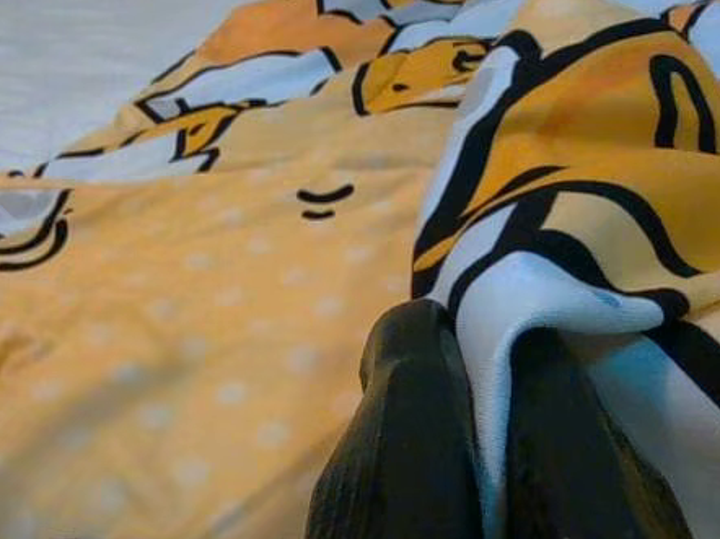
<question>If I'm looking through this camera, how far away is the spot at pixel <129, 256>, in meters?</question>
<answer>0.31 meters.</answer>
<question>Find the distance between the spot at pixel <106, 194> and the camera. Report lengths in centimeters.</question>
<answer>35 centimeters.</answer>
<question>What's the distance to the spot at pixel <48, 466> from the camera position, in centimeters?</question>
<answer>22 centimeters.</answer>
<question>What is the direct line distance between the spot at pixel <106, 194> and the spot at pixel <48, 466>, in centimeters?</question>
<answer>17 centimeters.</answer>
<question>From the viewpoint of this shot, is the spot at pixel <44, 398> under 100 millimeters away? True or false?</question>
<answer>False.</answer>
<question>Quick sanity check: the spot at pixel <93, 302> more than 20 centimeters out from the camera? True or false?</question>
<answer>True.</answer>
